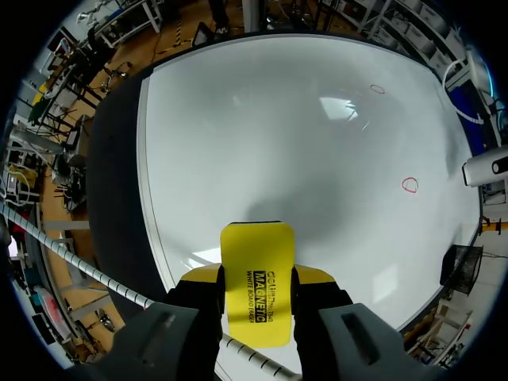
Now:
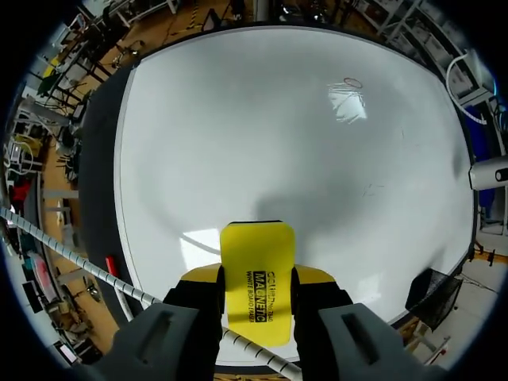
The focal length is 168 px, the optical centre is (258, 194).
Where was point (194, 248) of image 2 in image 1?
hidden
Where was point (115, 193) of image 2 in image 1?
[146, 223]
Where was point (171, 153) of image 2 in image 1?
[224, 169]
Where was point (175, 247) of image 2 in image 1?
hidden
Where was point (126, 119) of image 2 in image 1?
[148, 133]
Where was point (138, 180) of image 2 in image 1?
[180, 204]
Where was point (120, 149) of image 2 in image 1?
[145, 169]
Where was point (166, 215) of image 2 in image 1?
hidden
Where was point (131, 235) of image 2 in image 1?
[177, 271]
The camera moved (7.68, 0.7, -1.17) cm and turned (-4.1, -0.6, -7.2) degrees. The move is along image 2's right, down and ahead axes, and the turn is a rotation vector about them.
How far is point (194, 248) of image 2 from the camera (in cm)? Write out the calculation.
Match in image 1: hidden, so can't triangulate
Depth by eye ≈ 17.7 cm
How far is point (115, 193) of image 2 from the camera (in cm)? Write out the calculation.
Match in image 1: (146, 223)
Lens distortion: too large to triangulate
Depth by eye ≈ 18.2 cm
